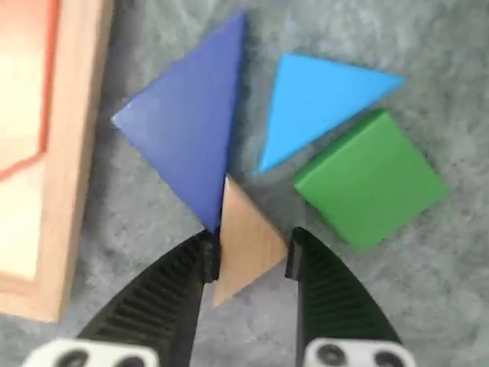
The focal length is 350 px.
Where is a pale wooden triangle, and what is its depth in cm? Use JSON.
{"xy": [246, 241], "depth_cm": 11.5}
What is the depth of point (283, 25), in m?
0.099
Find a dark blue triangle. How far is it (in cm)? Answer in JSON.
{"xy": [187, 146], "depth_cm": 10.1}
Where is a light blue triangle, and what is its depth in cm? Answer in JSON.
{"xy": [313, 95], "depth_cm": 9.9}
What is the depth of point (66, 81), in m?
0.093
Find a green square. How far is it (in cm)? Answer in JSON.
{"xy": [370, 180], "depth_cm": 10.8}
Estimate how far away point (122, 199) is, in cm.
11.7
